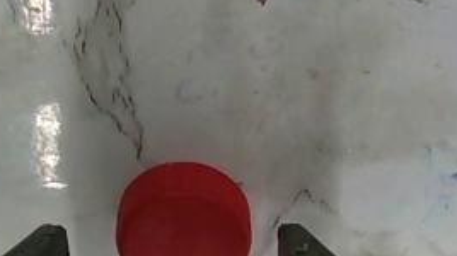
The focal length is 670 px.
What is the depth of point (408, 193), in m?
0.16
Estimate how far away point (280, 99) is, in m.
0.15
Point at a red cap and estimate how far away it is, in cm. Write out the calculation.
Position in the image: (183, 215)
Endpoints: (116, 230), (251, 230)
Size in pixels = 251 - 116 = 135 px
Real size ≈ 3.0 cm
Depth = focal length × real size / size in pixels = 670 × 3.0 / 135 = 14.9 cm
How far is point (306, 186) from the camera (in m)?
0.16
